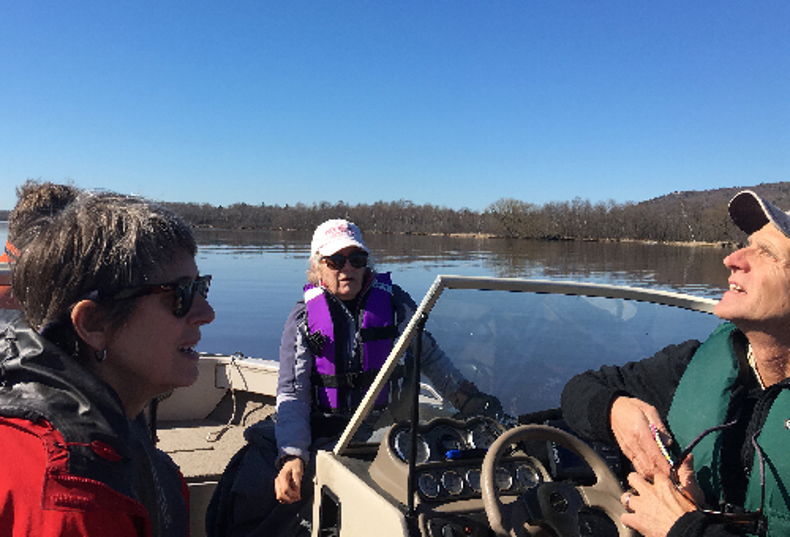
3D dist the boat windshield at x=519, y=346 to the black sunglasses at x=177, y=286:
25.5 in.
3D dist the spot at x=125, y=229 to the windshield frame at x=507, y=288:
26.5 in.
3D dist the spot at x=27, y=394 to the spot at x=466, y=383:
28.9 in.
